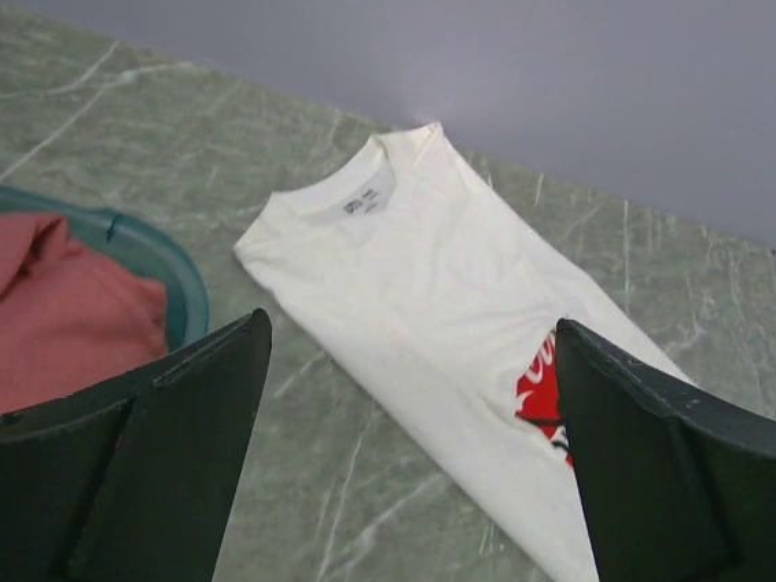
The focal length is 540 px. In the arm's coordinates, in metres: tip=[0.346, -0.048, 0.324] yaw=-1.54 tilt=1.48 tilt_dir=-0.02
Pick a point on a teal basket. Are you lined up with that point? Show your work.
Teal basket: at (114, 234)
Where the gripper would land if it went straight down: (234, 504)
Error right in the image ~ -0.121 m
Error up in the image ~ 0.146 m
Image right, in the arm's axes = (cos(yaw), sin(yaw)) = (cos(-1.54), sin(-1.54)) = (0.031, -1.000)
Image up, in the arm's axes = (-sin(yaw), cos(yaw)) = (1.000, 0.031)
Move = error right * image right + error up * image up = -0.121 * (0.031, -1.000) + 0.146 * (1.000, 0.031) = (0.142, 0.126) m
Goal = tip + move = (0.346, -0.048) + (0.142, 0.126) = (0.488, 0.078) m
Distance to move = sqrt(0.142**2 + 0.126**2) = 0.190 m
Lined up (within 0.02 m)? 0.190 >= 0.02, so no
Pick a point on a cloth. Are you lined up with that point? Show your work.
Cloth: at (431, 294)
Where the gripper would land if it went straight down: (234, 504)
Error right in the image ~ 0.151 m
Error up in the image ~ 0.211 m
Image right, in the arm's axes = (cos(yaw), sin(yaw)) = (cos(-1.54), sin(-1.54)) = (0.031, -1.000)
Image up, in the arm's axes = (-sin(yaw), cos(yaw)) = (1.000, 0.031)
Move = error right * image right + error up * image up = 0.151 * (0.031, -1.000) + 0.211 * (1.000, 0.031) = (0.216, -0.144) m
Goal = tip + move = (0.346, -0.048) + (0.216, -0.144) = (0.562, -0.192) m
Distance to move = sqrt(0.216**2 + (-0.144)**2) = 0.260 m
Lined up (within 0.02 m)? 0.260 >= 0.02, so no
